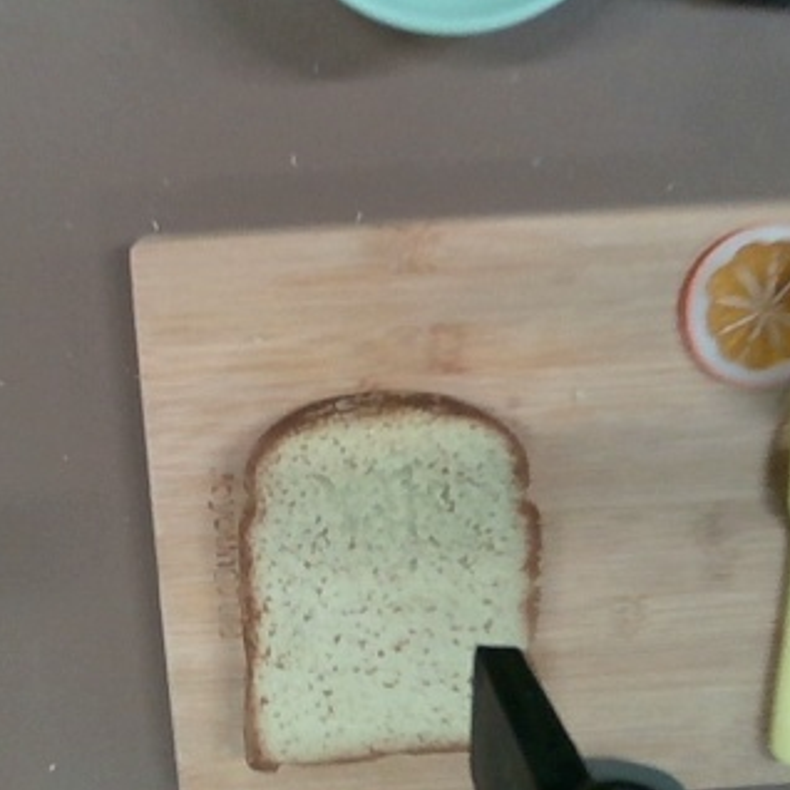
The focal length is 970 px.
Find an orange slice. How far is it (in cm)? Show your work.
Location: (758, 304)
Opposite edges: (761, 227), (761, 386)
Span in pixels = 386 − 227 = 159 px
True span ≈ 5.8 cm
Distance = focal length × true span / span in pixels = 970 × 5.8 / 159 = 35.4 cm
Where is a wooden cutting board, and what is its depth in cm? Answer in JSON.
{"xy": [532, 316], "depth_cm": 34.2}
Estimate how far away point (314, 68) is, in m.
0.335
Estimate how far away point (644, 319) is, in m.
0.342
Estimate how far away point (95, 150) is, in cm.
34.0
